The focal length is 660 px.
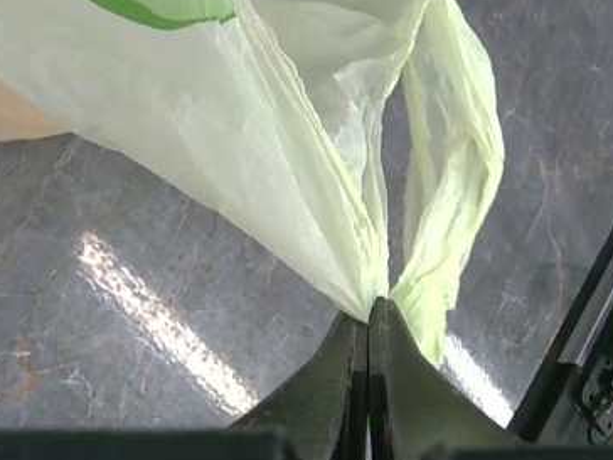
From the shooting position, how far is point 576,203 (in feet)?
1.890

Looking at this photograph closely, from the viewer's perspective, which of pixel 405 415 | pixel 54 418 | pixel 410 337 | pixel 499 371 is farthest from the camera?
pixel 499 371

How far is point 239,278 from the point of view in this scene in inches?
15.24

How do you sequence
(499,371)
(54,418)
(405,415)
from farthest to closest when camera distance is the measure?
1. (499,371)
2. (54,418)
3. (405,415)

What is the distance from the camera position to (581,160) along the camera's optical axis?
1.919ft

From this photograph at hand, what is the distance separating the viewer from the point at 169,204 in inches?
14.42

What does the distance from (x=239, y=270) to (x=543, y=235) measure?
0.288 m

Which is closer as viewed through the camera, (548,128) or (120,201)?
(120,201)

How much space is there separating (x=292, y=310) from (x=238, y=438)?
372mm

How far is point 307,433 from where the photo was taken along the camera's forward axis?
3.06 inches

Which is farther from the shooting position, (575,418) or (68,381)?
(575,418)

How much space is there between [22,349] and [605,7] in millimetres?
589

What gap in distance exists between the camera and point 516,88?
0.537 m

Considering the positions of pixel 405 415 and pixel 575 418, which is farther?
pixel 575 418

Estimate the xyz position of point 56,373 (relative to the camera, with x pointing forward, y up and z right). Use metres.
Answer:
(0.330, -0.069, -0.119)

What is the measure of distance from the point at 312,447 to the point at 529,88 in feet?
1.748

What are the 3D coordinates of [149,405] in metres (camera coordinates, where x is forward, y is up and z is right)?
(0.354, -0.091, -0.081)

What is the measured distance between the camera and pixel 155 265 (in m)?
0.361

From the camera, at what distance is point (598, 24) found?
0.614 meters

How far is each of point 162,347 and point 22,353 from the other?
6.8 cm

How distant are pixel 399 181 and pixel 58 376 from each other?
0.815 ft

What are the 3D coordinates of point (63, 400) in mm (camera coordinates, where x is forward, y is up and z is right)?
(332, -82, -117)

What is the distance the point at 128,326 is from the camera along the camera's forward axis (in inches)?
13.82
